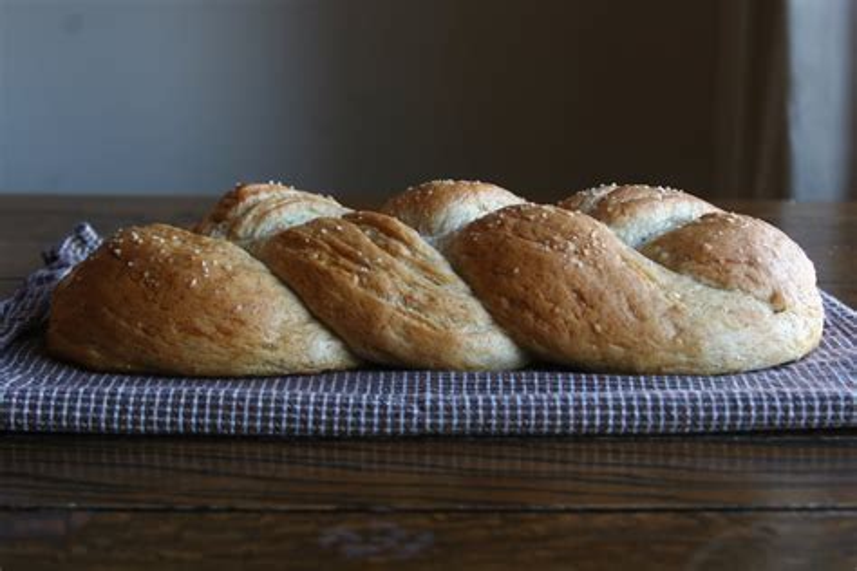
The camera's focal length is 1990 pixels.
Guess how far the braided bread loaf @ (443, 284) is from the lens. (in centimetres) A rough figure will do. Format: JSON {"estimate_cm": 86}
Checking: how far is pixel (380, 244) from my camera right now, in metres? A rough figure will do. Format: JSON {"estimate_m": 0.87}
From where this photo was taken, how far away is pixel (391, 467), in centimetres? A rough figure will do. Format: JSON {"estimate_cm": 75}
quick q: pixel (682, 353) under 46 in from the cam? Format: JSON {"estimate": true}
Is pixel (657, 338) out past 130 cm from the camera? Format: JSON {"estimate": false}
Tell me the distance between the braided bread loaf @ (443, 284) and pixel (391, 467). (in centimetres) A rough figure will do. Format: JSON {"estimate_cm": 13}
